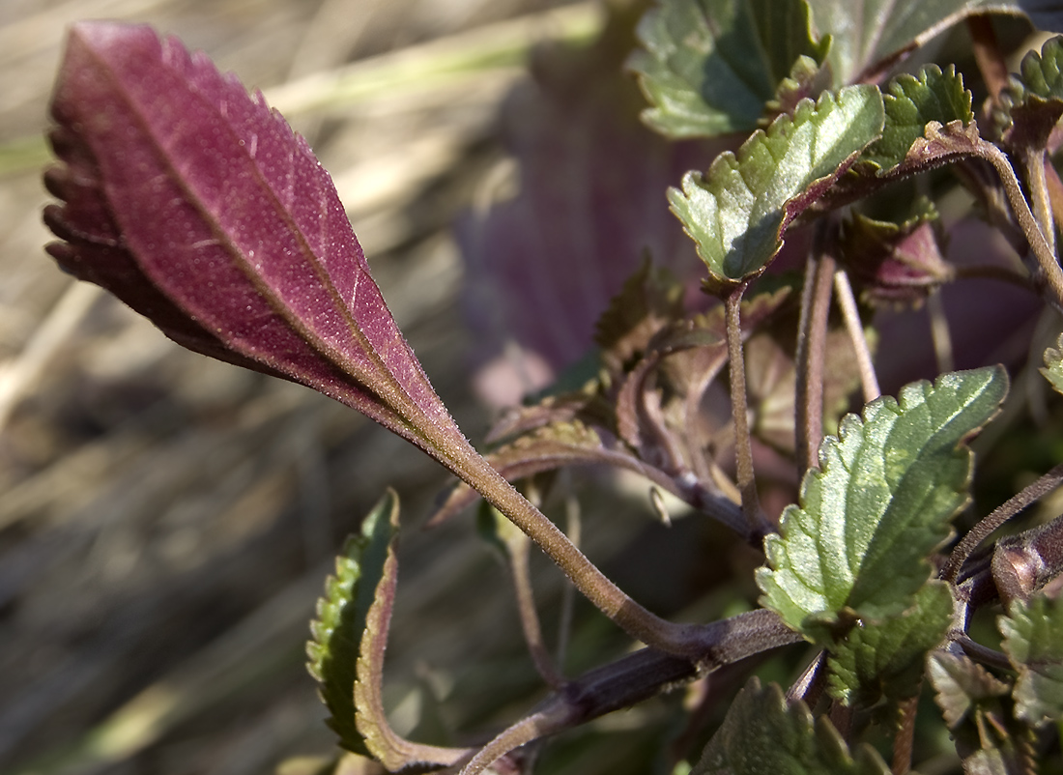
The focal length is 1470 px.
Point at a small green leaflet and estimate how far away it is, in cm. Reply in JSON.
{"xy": [878, 506], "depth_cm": 6.6}
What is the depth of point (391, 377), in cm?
6.7
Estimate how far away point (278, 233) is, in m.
0.060
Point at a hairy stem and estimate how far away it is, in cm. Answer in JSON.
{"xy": [570, 556], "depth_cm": 6.8}
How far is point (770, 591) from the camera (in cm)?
6.5
